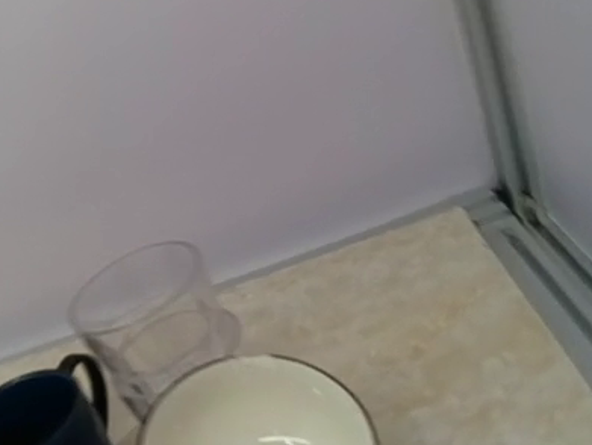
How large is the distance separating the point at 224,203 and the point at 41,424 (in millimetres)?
271

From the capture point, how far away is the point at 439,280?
57.6 centimetres

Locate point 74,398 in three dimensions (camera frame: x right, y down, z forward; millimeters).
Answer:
(-135, 110, 459)

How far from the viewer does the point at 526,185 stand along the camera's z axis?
679 millimetres

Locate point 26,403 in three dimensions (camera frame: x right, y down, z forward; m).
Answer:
(-0.175, 0.120, 0.482)

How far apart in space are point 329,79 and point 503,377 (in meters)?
0.298

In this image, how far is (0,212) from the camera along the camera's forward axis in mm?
660

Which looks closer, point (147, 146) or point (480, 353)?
point (480, 353)

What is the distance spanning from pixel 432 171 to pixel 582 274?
19.6 cm

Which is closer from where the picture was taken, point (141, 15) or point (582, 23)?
point (582, 23)

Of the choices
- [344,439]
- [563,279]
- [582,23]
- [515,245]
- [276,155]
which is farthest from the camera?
[276,155]

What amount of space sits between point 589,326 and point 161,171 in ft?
1.221

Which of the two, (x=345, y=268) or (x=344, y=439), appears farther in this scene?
(x=345, y=268)

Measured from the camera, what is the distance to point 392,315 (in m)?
0.557

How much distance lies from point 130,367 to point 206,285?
0.061m

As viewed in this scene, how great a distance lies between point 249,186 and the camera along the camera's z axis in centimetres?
68.2

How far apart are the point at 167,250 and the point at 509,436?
0.226m

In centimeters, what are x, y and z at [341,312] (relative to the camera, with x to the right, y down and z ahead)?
(3.4, 6.8, 58.1)

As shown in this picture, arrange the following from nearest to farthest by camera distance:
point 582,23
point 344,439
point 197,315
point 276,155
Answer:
1. point 344,439
2. point 197,315
3. point 582,23
4. point 276,155

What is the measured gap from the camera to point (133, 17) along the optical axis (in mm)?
601

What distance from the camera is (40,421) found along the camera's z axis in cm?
48.6

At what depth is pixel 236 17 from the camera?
614 millimetres

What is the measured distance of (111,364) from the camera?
41.6 centimetres
